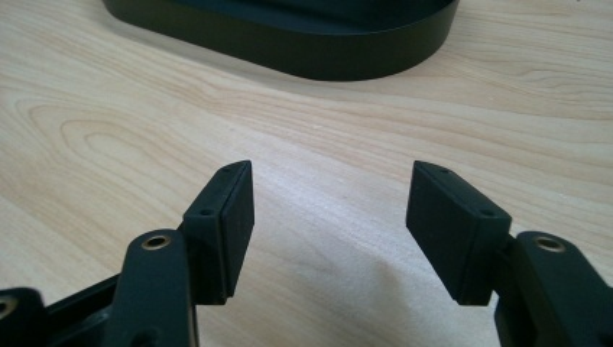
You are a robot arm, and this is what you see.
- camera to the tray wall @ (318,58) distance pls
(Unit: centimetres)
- It's 17 cm away.
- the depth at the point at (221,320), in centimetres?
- 11 cm or so.
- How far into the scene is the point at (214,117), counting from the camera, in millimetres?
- Close to 174 mm.
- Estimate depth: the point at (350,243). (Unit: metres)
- 0.13 m.
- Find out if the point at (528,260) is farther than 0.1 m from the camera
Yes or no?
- No.
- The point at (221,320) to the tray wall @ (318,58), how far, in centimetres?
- Looks like 14 cm.
